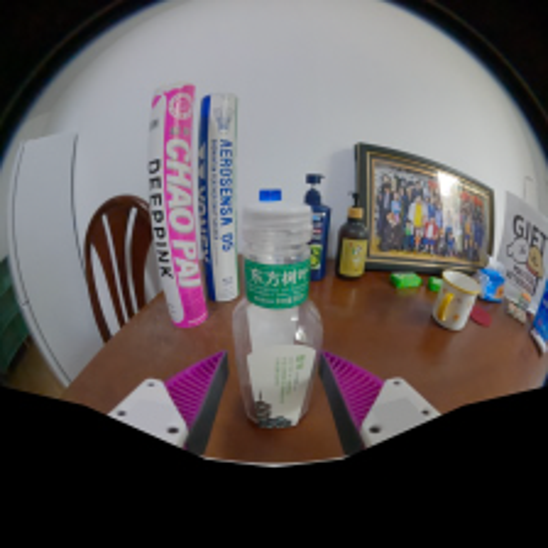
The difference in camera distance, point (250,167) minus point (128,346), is 28.9 cm.
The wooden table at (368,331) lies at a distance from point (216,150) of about 37.9 cm.
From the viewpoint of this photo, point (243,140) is 52.6 cm away.
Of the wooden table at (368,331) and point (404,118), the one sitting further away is point (404,118).
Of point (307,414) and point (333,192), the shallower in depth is point (307,414).
